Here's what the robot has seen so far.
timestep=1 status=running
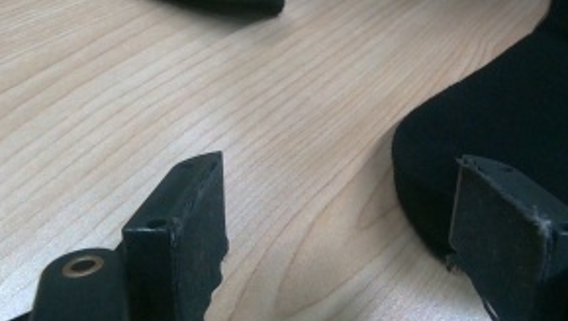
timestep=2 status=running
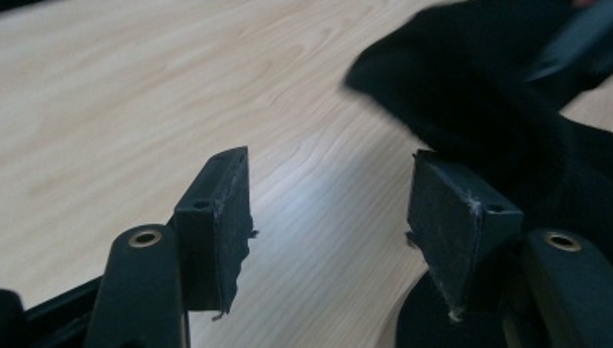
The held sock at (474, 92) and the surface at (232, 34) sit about 31.9 centimeters from each other.
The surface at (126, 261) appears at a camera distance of 6.4 centimeters.
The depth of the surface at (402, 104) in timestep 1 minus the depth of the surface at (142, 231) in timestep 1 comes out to 10.7 centimeters.
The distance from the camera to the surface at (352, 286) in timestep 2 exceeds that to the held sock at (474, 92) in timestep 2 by 9.8 centimeters.
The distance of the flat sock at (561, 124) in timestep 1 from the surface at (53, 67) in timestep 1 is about 20.7 centimeters.
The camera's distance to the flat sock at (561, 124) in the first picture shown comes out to 17.9 centimeters.
